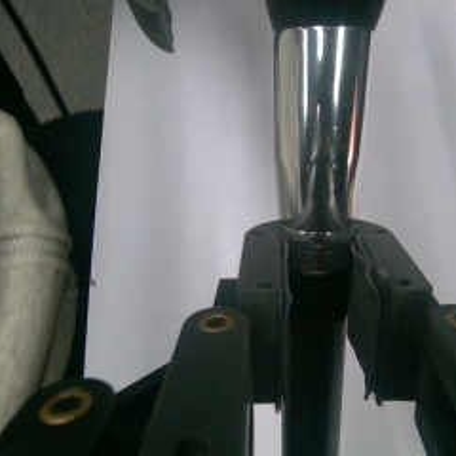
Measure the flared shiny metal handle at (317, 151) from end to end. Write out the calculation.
Real span ~ 4.3 cm
Opposite edges: (314, 237), (323, 28)
Apparent span = sqrt((323 - 314)**2 + (237 - 28)**2) = 209 px
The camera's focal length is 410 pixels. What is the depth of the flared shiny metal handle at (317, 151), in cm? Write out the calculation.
Distance = focal length * real span / apparent span = 410 * 4.3 / 209 = 8.4 cm
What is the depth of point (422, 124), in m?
0.236
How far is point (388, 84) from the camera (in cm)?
24.4
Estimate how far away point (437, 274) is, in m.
0.210
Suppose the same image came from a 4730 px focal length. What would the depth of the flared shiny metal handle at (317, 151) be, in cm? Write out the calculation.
Distance = focal length * real span / apparent span = 4730 * 4.3 / 209 = 97.3 cm
